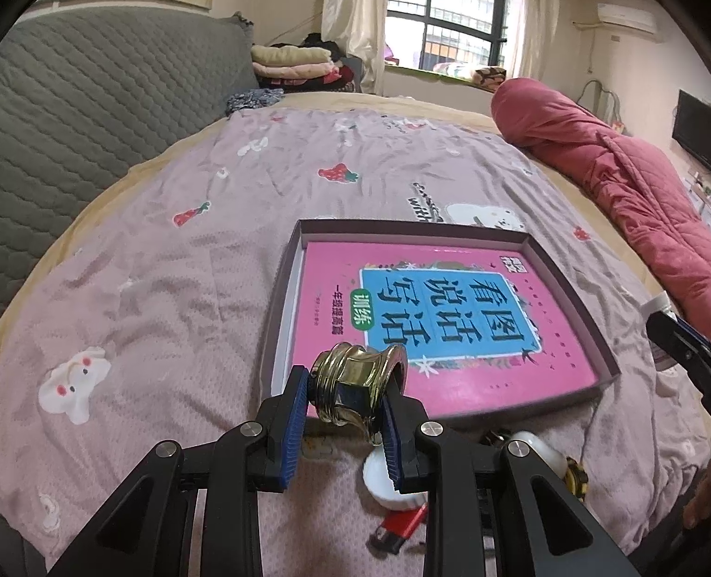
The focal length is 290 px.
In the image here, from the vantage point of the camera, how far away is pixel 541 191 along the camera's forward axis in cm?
53.1

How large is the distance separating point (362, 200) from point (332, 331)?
0.255 metres

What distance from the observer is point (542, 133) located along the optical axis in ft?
2.459

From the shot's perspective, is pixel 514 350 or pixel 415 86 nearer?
pixel 514 350

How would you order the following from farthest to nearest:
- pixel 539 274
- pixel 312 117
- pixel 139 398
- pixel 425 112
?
1. pixel 425 112
2. pixel 312 117
3. pixel 539 274
4. pixel 139 398

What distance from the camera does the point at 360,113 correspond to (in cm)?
83.4

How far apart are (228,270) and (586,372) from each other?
15.07 inches

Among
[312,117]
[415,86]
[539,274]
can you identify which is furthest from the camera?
[415,86]

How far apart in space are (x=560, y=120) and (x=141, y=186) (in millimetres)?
1205

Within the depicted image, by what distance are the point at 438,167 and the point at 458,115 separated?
987 millimetres

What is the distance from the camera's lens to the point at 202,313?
24.2 cm

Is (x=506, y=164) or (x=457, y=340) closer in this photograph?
(x=457, y=340)

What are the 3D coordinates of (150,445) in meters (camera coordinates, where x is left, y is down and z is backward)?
(0.146, 0.111, -0.144)

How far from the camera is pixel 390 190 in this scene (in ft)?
1.496

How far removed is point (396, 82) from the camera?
2.248 meters

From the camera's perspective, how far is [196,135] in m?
0.700

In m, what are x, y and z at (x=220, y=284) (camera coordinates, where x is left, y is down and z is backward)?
(0.136, -0.005, -0.268)

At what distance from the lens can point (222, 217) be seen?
353 mm

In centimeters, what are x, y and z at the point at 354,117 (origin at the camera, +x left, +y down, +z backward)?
(-0.2, -53.5, -78.3)

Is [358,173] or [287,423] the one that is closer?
[287,423]

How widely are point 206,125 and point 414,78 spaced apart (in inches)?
89.12

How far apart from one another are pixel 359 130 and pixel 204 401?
2.336ft

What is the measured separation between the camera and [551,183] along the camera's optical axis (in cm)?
58.7
